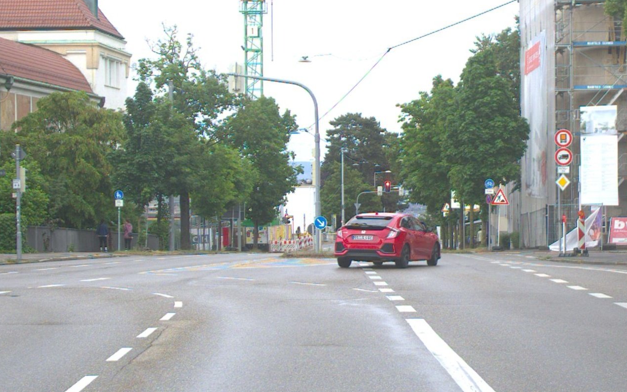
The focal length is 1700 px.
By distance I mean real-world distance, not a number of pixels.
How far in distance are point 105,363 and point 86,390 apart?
2481mm

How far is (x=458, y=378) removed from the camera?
14.9m

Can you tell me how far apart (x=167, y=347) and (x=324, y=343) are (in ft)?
6.08

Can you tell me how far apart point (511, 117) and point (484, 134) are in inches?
60.7

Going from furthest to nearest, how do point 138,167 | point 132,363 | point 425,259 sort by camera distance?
1. point 138,167
2. point 425,259
3. point 132,363

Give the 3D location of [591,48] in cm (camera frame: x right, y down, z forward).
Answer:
(1305, -689, 7975)

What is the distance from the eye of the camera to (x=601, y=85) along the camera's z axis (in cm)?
7720

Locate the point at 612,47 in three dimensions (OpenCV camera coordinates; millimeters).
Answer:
(13891, -6818, 78702)

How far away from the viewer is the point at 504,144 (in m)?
77.6

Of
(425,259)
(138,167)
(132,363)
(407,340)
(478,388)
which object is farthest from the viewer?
(138,167)

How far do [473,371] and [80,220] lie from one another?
61719 millimetres

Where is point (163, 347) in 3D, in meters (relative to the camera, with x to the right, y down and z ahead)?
(-1.62, 1.62, 18.32)

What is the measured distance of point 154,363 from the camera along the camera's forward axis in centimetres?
1636

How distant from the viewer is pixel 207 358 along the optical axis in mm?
17100

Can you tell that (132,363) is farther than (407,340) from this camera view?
No

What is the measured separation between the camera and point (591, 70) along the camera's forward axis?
79.8 metres

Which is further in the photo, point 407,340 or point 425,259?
point 425,259

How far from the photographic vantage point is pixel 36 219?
67.4 m

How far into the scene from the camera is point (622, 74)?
78439 millimetres

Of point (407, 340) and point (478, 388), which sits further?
point (407, 340)

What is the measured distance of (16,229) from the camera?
67356mm

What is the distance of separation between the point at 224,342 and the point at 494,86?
199 ft

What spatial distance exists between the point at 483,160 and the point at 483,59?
4734mm
